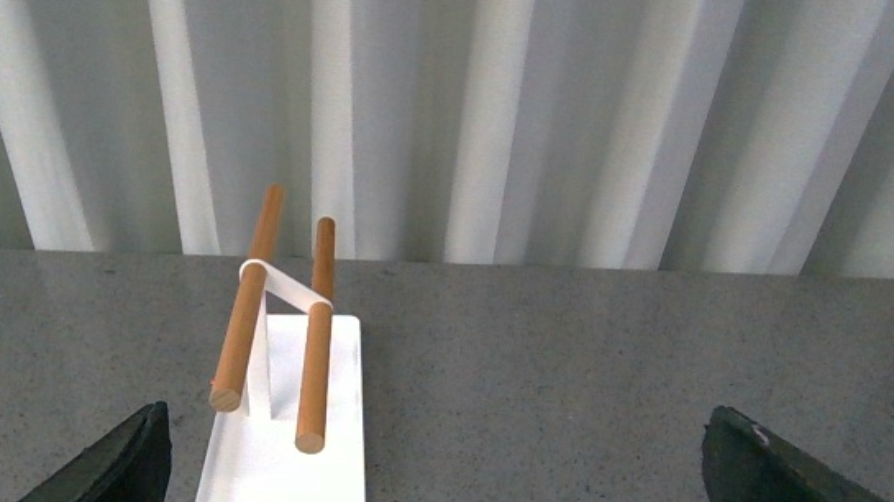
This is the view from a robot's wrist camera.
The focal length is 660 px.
Input: Gripper-frame vertical error to the rack @ column 278, row 432 in centimeters?
Output: You need 26 centimetres down.
Input: Where does the rack @ column 278, row 432 sit laterally compared with the fingertips in centimeters?
Output: It's 8 centimetres to the left.
Input: What's the approach-axis offset to the rack @ column 278, row 432 from the fingertips in centimeters?
Output: That'd be 29 centimetres.
